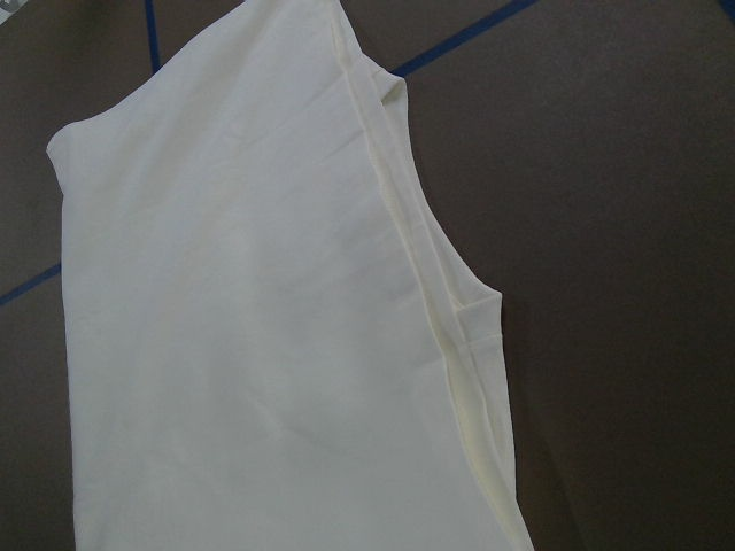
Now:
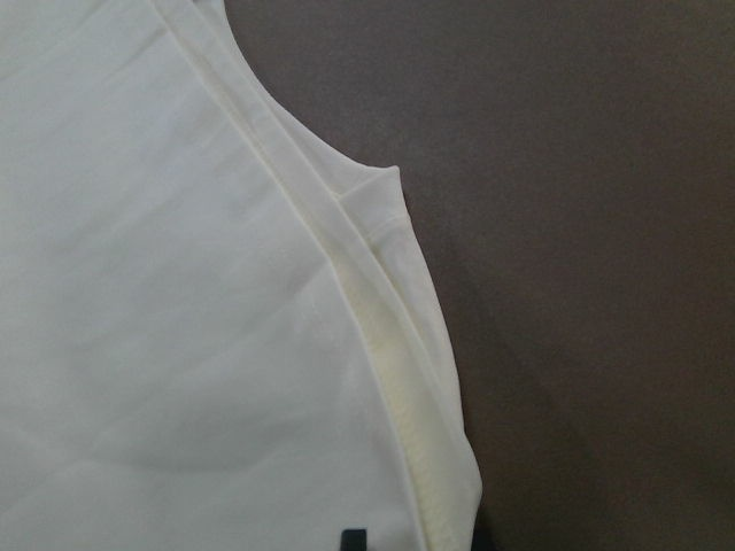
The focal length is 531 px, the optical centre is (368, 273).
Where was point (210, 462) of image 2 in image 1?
[353, 459]
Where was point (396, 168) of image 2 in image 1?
[501, 294]
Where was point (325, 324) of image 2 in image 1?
[432, 397]
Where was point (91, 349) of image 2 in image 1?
[295, 367]
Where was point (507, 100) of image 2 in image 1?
[598, 259]
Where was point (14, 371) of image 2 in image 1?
[253, 367]
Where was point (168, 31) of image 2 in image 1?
[364, 133]
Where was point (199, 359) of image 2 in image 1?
[354, 395]
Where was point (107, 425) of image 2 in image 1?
[300, 418]
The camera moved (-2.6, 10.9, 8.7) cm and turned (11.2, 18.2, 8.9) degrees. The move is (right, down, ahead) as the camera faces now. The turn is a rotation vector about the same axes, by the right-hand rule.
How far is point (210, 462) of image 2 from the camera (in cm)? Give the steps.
Match in image 1: (353, 459)
Lens distortion: small
With the camera's turn undone = (353, 459) rotated by (-11.2, -18.2, -8.9) degrees = (210, 616)
Disparity in y = 616 - 462 = 154 px
Pixels from centre = 616 - 273 = 343 px
Depth = (focal length · move down - pixels from centre · move ahead) / disparity = (531 · 10.9 - 343 · 8.7) / 154 = (5787.9 - 2984.1) / 154 = 2803.8 / 154 = 18.2 cm
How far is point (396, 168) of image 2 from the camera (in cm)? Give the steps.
Match in image 1: (501, 294)
Lens distortion: small
With the camera's turn undone = (501, 294) rotated by (-11.2, -18.2, -8.9) degrees = (341, 391)
Disparity in y = 391 - 168 = 223 px
Pixels from centre = 391 - 273 = 118 px
Depth = (focal length · move down - pixels from centre · move ahead) / disparity = (531 · 10.9 - 118 · 8.7) / 223 = (5787.9 - 1026.6) / 223 = 4761.3 / 223 = 21.4 cm
